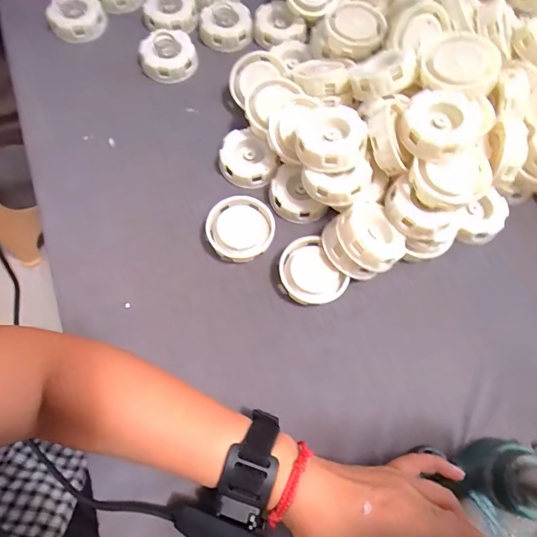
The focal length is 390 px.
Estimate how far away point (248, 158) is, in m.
0.397
